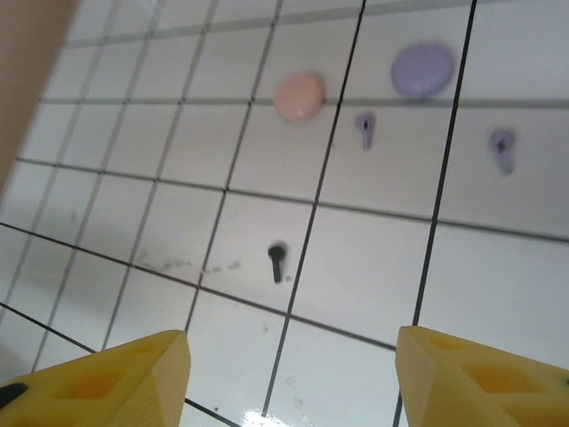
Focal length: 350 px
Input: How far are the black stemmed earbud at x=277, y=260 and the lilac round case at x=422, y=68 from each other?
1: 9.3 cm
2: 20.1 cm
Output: 2
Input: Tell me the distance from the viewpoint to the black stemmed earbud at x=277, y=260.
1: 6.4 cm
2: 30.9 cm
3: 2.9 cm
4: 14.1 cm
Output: 2
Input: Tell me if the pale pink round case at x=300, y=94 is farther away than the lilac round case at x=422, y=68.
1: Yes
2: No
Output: 1
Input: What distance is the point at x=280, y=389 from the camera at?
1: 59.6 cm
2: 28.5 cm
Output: 2
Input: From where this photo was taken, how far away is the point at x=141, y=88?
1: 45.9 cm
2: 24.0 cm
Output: 1
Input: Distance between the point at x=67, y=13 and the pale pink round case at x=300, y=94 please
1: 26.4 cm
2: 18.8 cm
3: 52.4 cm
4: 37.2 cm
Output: 3
